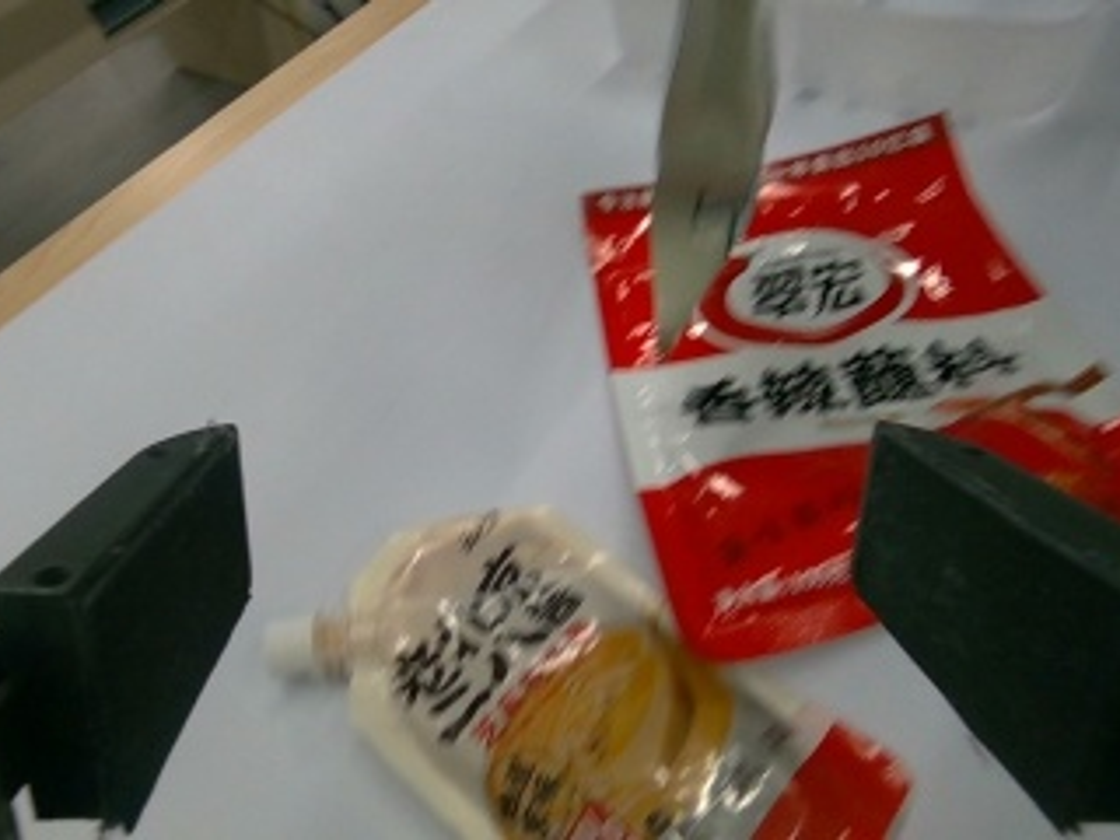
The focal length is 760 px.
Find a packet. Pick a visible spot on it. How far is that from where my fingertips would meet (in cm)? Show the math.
Where the fingertips would meet: at (538, 463), depth ≈ 11.2 cm
Packet: at (873, 320), depth ≈ 27.8 cm
Ahead = object depth − fingertip depth = 27.8 − 11.2 = 16.6 cm
Right of the fingertips ≈ 13.9 cm
Down from the fingertips ≈ -4.3 cm
Distance = √(ahead² + right² + down²) = √(16.6² + 13.9² + (-4.3)²) = 22.1 cm
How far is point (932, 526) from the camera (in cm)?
8.3
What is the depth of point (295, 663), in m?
0.236
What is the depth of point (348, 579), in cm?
26.4
